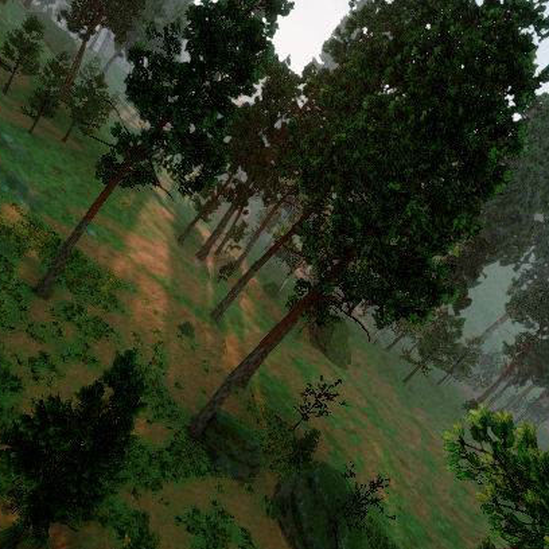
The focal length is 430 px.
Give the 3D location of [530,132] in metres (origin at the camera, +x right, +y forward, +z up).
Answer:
(47.13, 81.45, 26.14)

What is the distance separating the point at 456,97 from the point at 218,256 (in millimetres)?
47126

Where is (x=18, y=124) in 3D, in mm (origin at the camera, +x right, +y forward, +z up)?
(-26195, 43145, 15278)

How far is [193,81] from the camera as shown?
2177 cm

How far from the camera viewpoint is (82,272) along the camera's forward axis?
111ft

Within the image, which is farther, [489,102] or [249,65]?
[249,65]

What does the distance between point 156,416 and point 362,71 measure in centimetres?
3092

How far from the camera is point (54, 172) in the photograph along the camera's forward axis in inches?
1679

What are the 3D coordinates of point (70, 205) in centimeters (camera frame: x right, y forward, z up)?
(-1982, 4113, 670)

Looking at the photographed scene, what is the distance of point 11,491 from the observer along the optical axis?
56.9ft

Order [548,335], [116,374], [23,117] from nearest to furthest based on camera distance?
[116,374], [23,117], [548,335]

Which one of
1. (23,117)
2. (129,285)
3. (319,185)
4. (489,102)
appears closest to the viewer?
(489,102)

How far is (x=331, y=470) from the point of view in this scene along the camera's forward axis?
30105 mm

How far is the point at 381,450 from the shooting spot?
46443 millimetres

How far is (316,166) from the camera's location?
29.9 meters

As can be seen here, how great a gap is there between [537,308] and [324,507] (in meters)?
60.1

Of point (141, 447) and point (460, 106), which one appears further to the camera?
point (141, 447)

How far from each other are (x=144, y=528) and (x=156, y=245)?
34341 mm

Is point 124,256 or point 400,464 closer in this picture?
point 124,256

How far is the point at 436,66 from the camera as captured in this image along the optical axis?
29885 millimetres

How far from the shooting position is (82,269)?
34311 mm

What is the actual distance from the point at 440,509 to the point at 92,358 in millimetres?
37565

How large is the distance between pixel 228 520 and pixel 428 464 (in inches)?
1438
